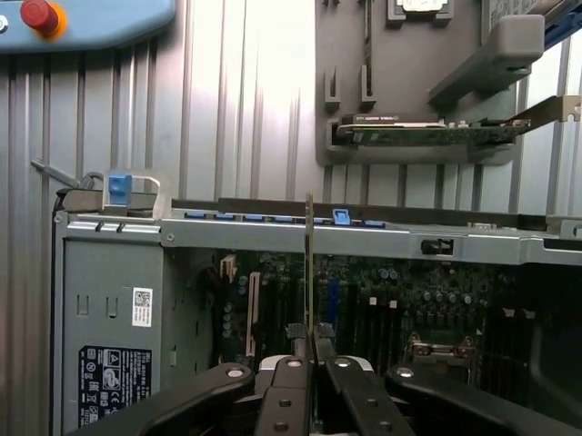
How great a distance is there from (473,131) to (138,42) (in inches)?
13.35

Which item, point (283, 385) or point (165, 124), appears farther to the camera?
point (165, 124)

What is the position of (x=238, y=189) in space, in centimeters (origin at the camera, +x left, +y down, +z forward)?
(5.5, -3.6, 38.8)

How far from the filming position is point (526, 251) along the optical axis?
23.1 cm

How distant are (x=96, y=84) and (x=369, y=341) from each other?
1.326ft

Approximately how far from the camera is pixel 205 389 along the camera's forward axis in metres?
0.09

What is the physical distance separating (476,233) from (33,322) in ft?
1.52

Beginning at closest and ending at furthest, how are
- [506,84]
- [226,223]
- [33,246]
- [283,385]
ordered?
[283,385] → [226,223] → [506,84] → [33,246]

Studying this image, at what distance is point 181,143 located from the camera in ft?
1.28

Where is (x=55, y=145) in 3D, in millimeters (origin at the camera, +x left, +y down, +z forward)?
(261, -85, 394)

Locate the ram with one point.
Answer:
(309, 263)

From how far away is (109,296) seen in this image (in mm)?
234

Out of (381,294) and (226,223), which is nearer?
(226,223)

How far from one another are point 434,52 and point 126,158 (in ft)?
1.13

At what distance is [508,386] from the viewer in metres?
0.37

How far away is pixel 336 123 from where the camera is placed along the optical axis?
34.2 centimetres

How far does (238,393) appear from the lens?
9.2 centimetres

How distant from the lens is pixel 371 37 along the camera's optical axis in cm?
36.0
